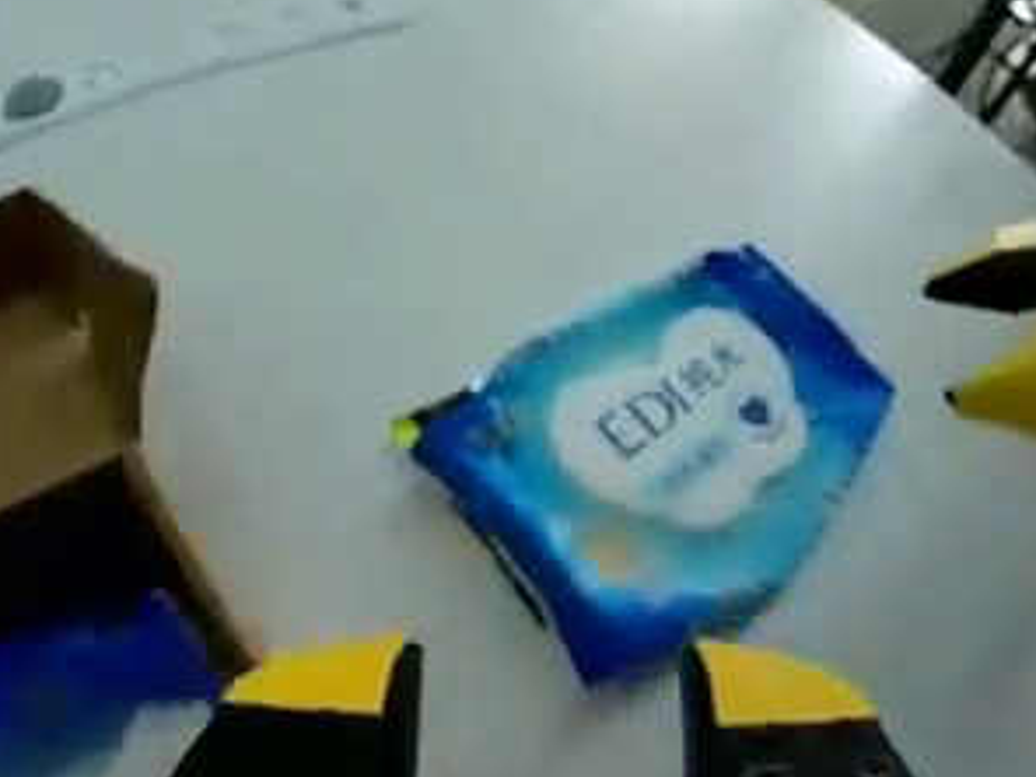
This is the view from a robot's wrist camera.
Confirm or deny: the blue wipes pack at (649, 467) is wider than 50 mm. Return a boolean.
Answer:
True
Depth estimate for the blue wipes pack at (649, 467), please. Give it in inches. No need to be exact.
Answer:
About 10 in
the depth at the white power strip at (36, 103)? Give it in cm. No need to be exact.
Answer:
About 32 cm
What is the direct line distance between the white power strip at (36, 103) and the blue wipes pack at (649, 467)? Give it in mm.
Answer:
About 366 mm
